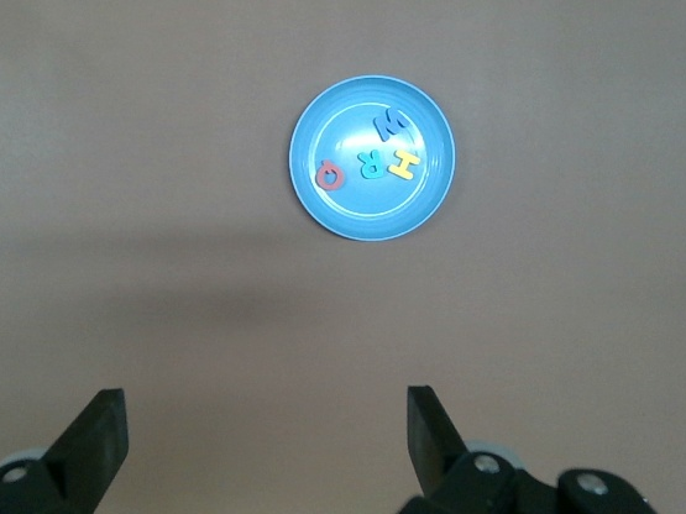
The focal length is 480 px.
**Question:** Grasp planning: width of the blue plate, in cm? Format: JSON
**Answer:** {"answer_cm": 19.6}

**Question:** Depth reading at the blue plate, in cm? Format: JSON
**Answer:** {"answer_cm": 58.3}

